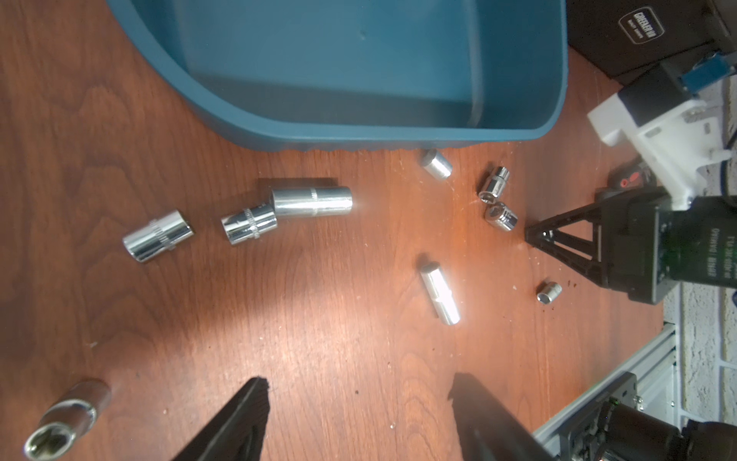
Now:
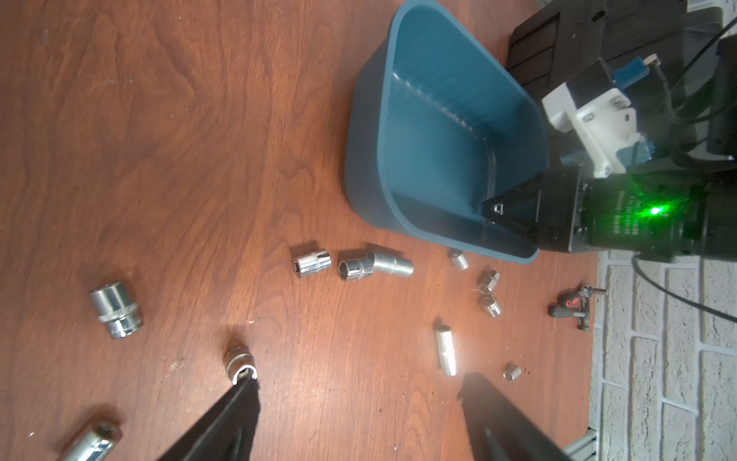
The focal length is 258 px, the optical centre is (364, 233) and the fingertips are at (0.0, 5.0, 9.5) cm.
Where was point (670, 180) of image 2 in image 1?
out of view
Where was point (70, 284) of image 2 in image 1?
out of view
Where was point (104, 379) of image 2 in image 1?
out of view
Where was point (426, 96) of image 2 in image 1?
out of view
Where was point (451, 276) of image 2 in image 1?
[431, 192]
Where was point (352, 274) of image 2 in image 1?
[238, 233]
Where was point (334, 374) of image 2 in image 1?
[268, 371]
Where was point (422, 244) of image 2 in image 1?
[370, 157]
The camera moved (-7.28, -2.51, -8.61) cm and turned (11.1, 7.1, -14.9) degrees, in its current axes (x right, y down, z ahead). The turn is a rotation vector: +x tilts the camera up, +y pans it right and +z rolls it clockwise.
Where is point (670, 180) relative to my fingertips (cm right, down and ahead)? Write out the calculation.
In image 1: out of view, so can't triangulate
Depth by eye ~ 18.5 cm
Right of the camera ~ 22.0 cm
Down from the camera ~ -3.6 cm
From the fingertips = (right, down, depth) - fingertips = (22.0, -3.6, 18.5) - (0.0, 5.0, 9.5) = (22.0, -8.6, 9.0) cm
Between the fingers? no
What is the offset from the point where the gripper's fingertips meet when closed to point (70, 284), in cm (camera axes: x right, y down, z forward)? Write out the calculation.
In image 1: out of view, so can't triangulate
Depth by eye ~ 13.1 cm
Right of the camera ~ -15.0 cm
Down from the camera ~ 2.4 cm
From the fingertips = (right, down, depth) - fingertips = (-15.0, 2.4, 13.1) - (0.0, 5.0, 9.5) = (-15.0, -2.6, 3.6) cm
Between the fingers? no
